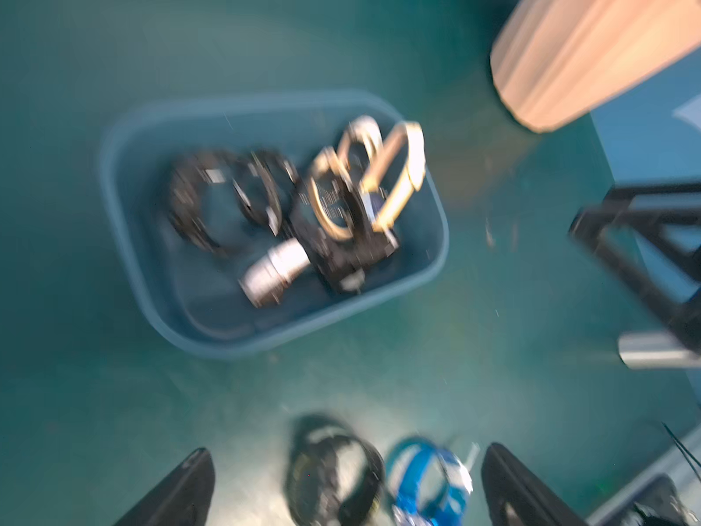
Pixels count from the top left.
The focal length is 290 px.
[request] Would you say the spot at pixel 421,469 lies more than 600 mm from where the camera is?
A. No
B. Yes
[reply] A
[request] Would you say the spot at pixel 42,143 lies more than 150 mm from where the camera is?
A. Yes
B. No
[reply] A
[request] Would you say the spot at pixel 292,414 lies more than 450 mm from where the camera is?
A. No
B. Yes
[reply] A
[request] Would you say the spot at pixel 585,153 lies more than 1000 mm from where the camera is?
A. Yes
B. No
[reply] B
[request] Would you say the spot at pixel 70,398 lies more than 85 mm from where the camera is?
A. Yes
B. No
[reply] A
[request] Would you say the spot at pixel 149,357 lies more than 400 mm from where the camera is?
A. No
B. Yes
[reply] A
